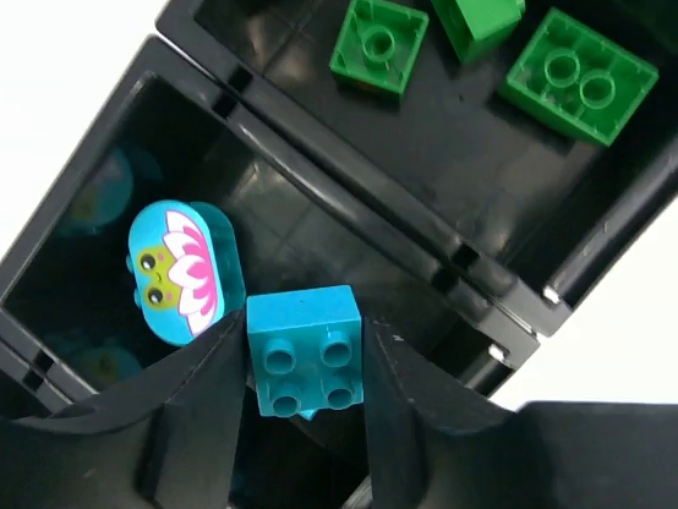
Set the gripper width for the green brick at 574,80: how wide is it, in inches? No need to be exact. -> ~2 inches
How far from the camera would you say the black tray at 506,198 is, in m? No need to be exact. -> ~0.21 metres
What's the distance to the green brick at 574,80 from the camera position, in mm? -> ~183 millimetres
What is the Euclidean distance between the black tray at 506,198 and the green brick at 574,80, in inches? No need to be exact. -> ~2 inches
